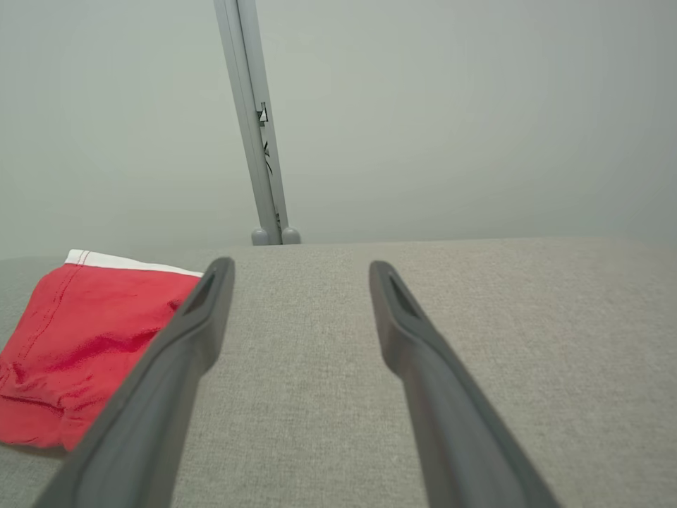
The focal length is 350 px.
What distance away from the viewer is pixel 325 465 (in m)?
0.20

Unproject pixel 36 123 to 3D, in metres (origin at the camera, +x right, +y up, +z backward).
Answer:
(-0.642, 0.278, -0.655)

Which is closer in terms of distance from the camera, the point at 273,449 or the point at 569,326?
the point at 273,449

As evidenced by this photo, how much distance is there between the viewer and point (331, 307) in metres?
0.32

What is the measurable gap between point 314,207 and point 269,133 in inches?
6.72

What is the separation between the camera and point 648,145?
60.0cm

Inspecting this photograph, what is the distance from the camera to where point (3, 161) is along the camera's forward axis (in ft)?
2.32

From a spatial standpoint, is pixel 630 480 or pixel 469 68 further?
pixel 469 68

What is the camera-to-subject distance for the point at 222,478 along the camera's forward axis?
0.19m

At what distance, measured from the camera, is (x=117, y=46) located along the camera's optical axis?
22.53 inches

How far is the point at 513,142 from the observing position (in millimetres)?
617

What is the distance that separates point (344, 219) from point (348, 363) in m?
0.49

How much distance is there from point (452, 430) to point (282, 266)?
34.1 cm

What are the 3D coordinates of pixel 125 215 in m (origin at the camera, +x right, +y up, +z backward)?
(-0.499, 0.091, -0.758)

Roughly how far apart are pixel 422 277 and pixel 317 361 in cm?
14.7

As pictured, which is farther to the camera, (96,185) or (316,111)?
(96,185)

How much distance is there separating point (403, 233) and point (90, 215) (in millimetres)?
728

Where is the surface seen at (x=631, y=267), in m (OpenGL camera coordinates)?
(0.290, -0.014, -0.359)

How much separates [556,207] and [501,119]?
0.21 m

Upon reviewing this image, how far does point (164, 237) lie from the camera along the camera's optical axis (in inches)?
30.77

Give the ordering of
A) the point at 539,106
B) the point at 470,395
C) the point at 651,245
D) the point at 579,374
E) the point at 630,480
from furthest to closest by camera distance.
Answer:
the point at 539,106, the point at 651,245, the point at 579,374, the point at 630,480, the point at 470,395

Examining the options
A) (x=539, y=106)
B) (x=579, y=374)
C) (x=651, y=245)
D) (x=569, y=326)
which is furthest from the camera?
(x=539, y=106)

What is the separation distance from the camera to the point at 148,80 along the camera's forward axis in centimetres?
60.0
